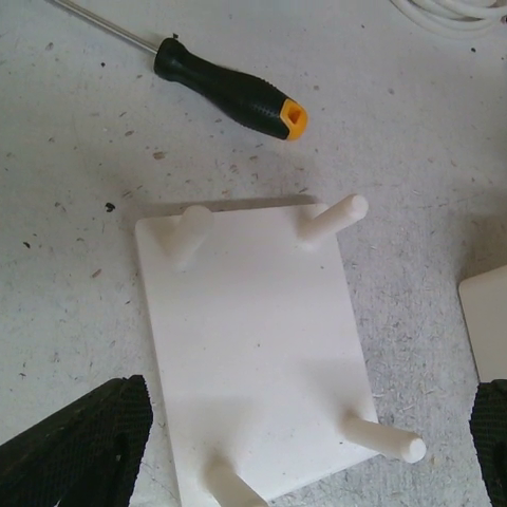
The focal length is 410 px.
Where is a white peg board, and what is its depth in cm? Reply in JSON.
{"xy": [252, 349], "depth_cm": 22.9}
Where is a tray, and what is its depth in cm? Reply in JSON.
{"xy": [503, 327], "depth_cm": 28.9}
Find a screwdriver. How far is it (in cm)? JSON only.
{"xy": [232, 90], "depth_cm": 24.8}
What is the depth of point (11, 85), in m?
0.216
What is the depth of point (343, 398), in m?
0.246
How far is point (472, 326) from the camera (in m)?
0.317
